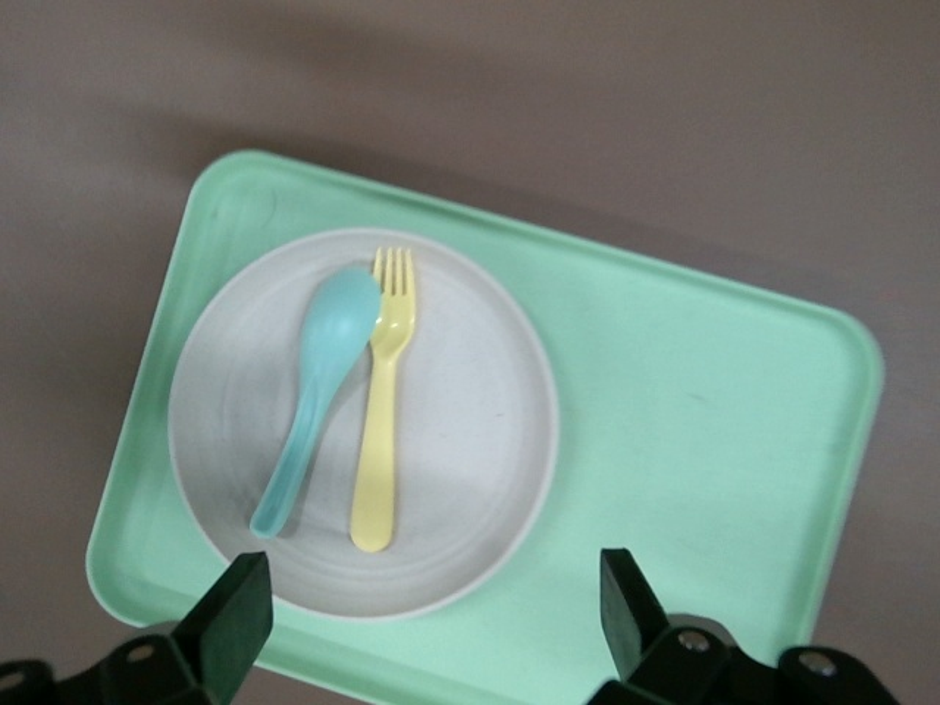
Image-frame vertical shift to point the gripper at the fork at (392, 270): up
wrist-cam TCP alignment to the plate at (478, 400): right 1 centimetre, up 2 centimetres
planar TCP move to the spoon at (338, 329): left 5 centimetres, up 6 centimetres
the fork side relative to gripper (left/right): left
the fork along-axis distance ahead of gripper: 14 centimetres
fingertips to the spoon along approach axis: 13 centimetres
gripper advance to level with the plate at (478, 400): 14 centimetres
